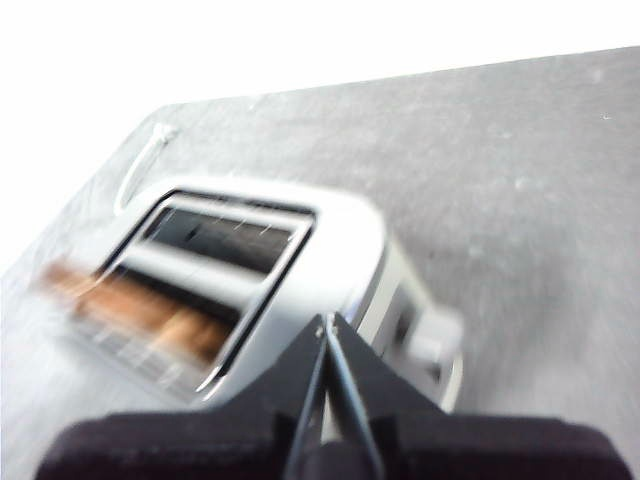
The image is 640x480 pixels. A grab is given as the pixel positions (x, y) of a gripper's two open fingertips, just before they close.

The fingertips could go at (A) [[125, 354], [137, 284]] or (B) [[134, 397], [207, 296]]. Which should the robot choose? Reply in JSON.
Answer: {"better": "A", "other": "off_balance"}

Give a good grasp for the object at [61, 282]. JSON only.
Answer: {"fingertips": [[104, 344], [143, 285]]}

